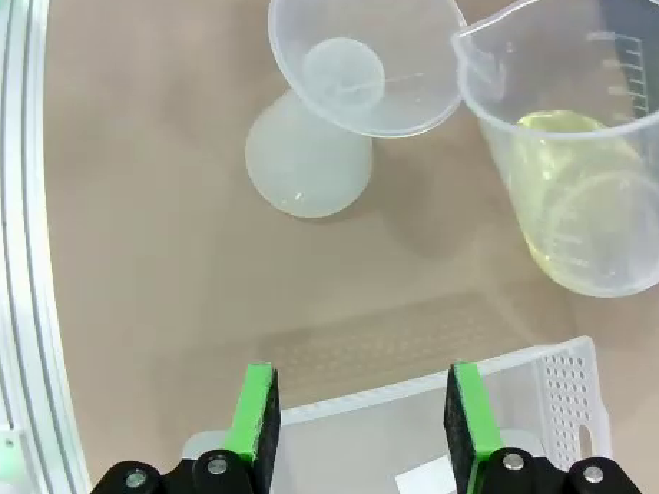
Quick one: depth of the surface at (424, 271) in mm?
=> That's 435mm.
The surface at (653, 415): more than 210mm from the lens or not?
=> yes
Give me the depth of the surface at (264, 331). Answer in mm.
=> Maybe 408mm.
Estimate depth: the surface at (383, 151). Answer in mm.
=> 440mm.
